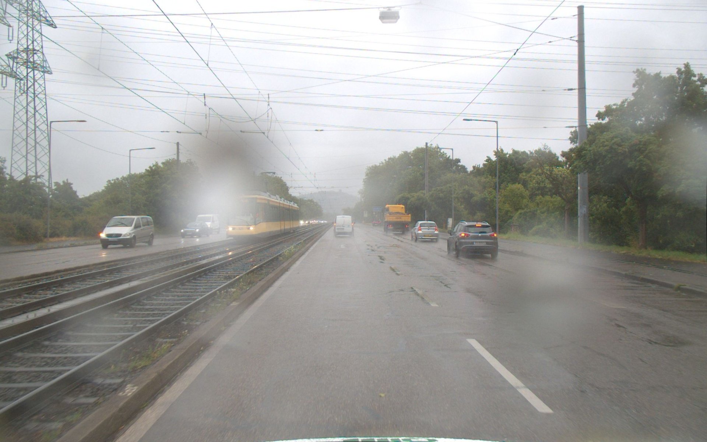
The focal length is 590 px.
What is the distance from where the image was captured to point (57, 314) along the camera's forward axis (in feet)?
32.2

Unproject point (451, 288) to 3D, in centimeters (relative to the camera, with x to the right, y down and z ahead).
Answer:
(206, 151, 1328)

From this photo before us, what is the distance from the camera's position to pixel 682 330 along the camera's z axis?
830cm

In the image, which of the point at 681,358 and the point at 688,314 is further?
the point at 688,314

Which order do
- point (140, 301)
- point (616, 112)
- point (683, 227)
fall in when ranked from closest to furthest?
point (140, 301) → point (683, 227) → point (616, 112)

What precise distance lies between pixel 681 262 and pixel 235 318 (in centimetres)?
1500

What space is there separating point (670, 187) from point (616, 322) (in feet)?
47.3

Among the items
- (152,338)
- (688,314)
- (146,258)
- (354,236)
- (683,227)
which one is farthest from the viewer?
(354,236)

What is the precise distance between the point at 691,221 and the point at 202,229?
42.4 meters

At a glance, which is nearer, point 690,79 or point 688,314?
point 688,314

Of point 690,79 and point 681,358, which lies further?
point 690,79

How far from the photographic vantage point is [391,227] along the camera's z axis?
62.6 meters

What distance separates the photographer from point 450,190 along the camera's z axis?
217 ft

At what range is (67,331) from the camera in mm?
8863

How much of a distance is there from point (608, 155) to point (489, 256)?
5.78 m

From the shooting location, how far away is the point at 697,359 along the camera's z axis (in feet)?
21.5

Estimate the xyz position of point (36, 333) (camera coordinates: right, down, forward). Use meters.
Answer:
(-4.88, 1.67, 8.99)

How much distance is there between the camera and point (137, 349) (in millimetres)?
7374

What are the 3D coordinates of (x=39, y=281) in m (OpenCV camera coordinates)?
(-8.34, 1.58, 15.52)

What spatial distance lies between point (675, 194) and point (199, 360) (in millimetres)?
20071

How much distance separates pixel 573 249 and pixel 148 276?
18285mm

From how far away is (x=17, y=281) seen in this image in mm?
14801

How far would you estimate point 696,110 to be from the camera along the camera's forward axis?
30.7m
